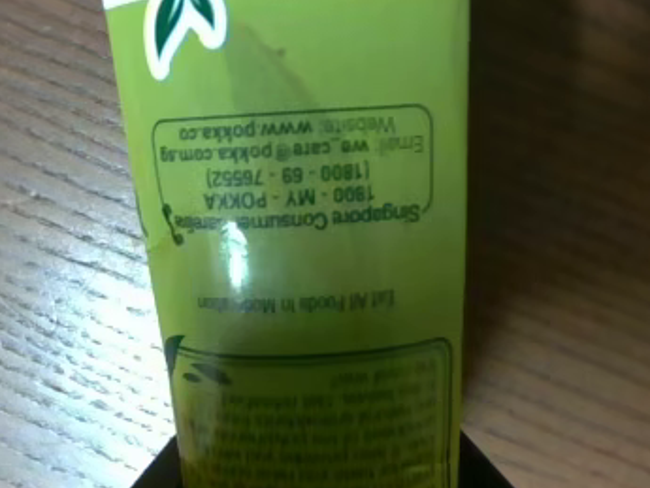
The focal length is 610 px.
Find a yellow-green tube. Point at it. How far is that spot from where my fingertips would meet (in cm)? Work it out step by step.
Where the fingertips would meet: pixel (302, 481), depth ≈ 9.5 cm
Yellow-green tube: pixel (291, 21), depth ≈ 5.7 cm
Forward = object depth − fingertip depth = 5.7 − 9.5 = -3.8 cm
Right of the fingertips ≈ -0.1 cm
Down from the fingertips ≈ -5.7 cm
Total distance = √(forward² + right² + down²) = √((-3.8)² + (-0.1)² + (-5.7)²) = 6.9 cm
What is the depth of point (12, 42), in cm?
11.6
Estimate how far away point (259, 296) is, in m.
0.063
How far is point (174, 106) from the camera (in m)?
0.061
